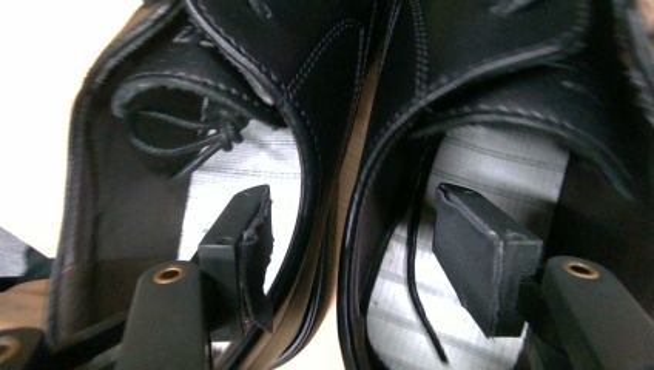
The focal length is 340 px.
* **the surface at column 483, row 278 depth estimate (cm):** 7.6
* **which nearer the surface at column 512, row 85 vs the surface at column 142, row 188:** surface at column 512, row 85
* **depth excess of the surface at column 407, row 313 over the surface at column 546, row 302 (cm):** 9.8
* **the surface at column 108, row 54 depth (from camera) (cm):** 8.8
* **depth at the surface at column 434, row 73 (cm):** 7.2
